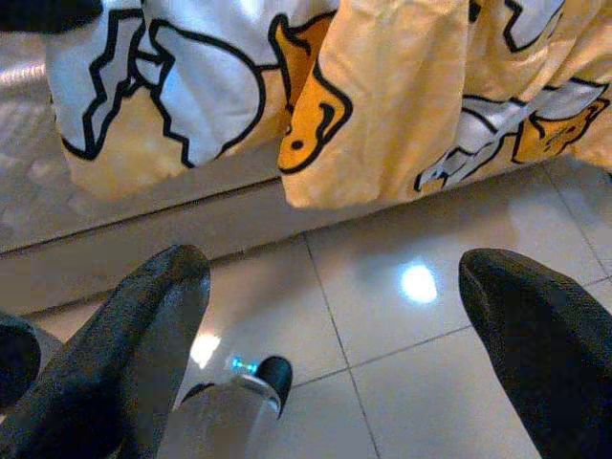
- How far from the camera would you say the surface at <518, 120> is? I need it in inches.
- 17.9 inches
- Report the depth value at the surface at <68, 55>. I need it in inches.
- 9.3 inches
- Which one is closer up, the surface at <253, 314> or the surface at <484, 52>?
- The surface at <484, 52>
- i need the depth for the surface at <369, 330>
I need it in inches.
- 27.4 inches
